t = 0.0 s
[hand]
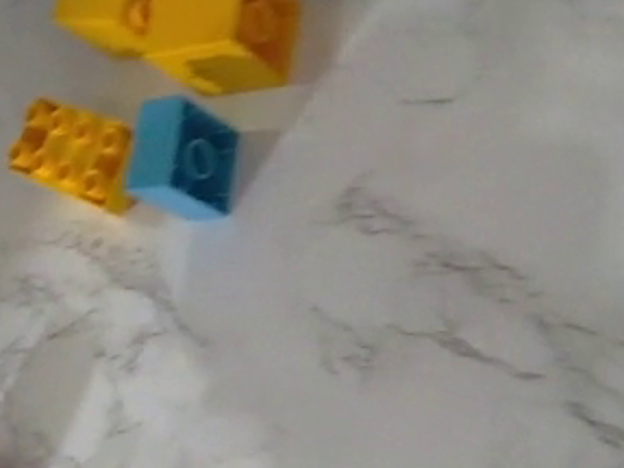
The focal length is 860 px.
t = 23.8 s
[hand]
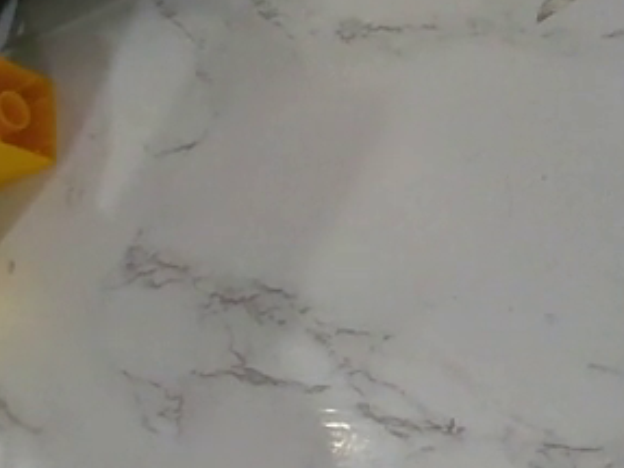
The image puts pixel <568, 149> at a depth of eight inches.
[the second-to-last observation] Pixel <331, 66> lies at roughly eleven inches from the camera.
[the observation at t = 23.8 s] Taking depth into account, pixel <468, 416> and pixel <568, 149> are three inches apart.
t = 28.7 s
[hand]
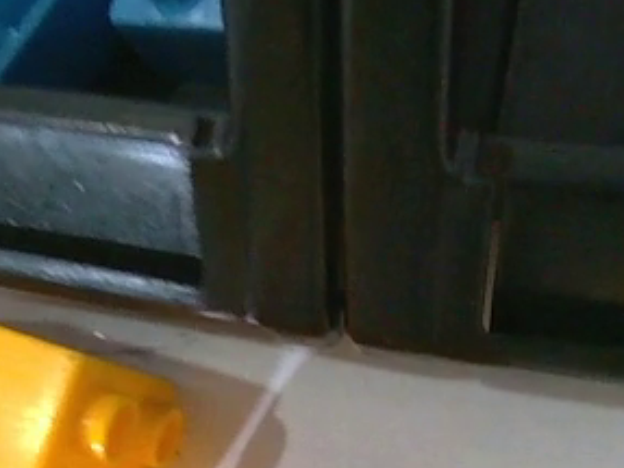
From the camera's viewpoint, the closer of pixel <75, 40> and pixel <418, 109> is pixel <418, 109>.
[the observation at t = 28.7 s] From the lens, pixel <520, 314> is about four inches away.
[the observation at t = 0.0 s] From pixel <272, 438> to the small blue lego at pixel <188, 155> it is four inches.
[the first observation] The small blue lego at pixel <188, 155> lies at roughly eleven inches from the camera.
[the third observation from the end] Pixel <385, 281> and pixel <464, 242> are one inch apart.
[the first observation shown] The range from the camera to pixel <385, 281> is ten inches.
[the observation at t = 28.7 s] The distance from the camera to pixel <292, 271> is four inches.
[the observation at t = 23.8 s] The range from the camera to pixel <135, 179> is eleven inches.
